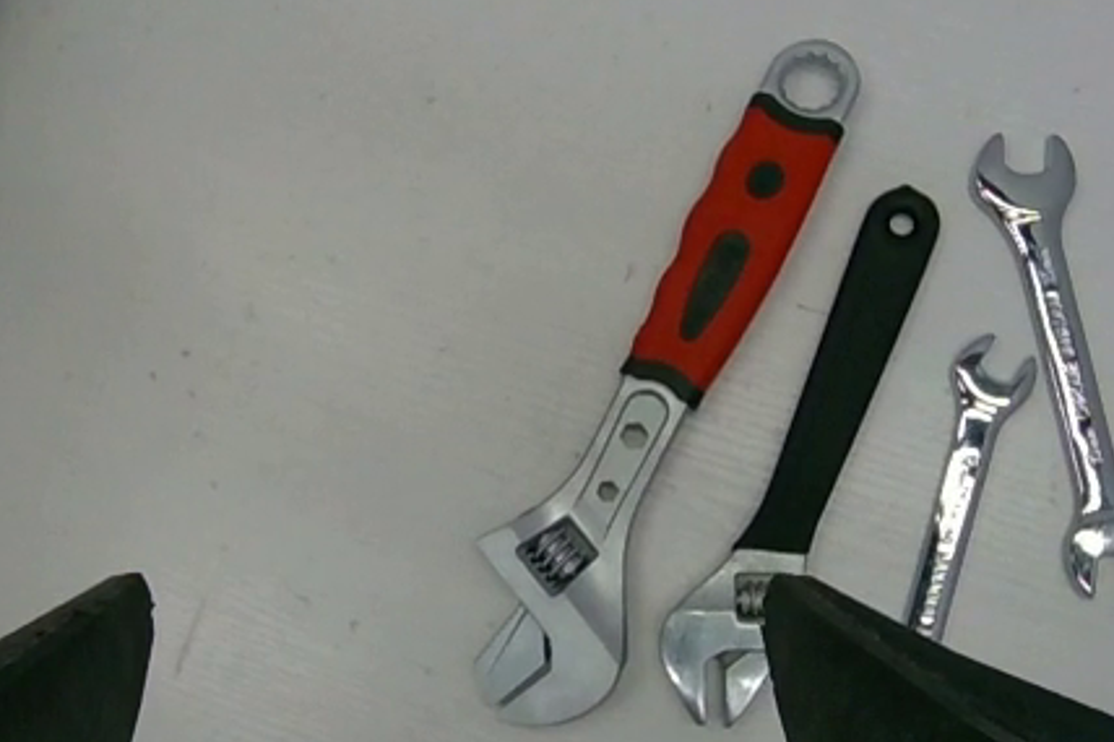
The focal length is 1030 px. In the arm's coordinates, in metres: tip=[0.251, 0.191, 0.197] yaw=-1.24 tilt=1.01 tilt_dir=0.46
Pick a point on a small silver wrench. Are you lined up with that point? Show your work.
Small silver wrench: at (987, 399)
Spot straight below the gripper: (579, 606)
Offset right in the picture ≈ 0.134 m
Offset up in the picture ≈ 0.065 m
Picture right, in the arm's axes = (cos(yaw), sin(yaw)) = (cos(-1.24), sin(-1.24)) = (0.325, -0.946)
Picture up, in the arm's axes = (-sin(yaw), cos(yaw)) = (0.946, 0.325)
Move = offset right * picture right + offset up * picture up = 0.134 * (0.325, -0.946) + 0.065 * (0.946, 0.325) = (0.105, -0.106) m
Target = tip + move = (0.251, 0.191) + (0.105, -0.106) = (0.356, 0.085) m
Length of the move = sqrt(0.105^2 + (-0.106)^2) = 0.149 m
Lined up (within 0.02 m)? 0.149 >= 0.02, so no
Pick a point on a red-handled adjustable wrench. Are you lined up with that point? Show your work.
Red-handled adjustable wrench: at (547, 665)
Spot straight below the gripper: (579, 606)
Offset right in the picture ≈ -0.011 m
Offset up in the picture ≈ -0.020 m
Picture right, in the arm's axes = (cos(yaw), sin(yaw)) = (cos(-1.24), sin(-1.24)) = (0.325, -0.946)
Picture up, in the arm's axes = (-sin(yaw), cos(yaw)) = (0.946, 0.325)
Move = offset right * picture right + offset up * picture up = -0.011 * (0.325, -0.946) + (-0.020) * (0.946, 0.325) = (-0.022, 0.004) m
Target = tip + move = (0.251, 0.191) + (-0.022, 0.004) = (0.229, 0.195) m
Length of the move = sqrt((-0.022)^2 + 0.004^2) = 0.022 m
Lined up (within 0.02 m)? 0.022 >= 0.02, so no
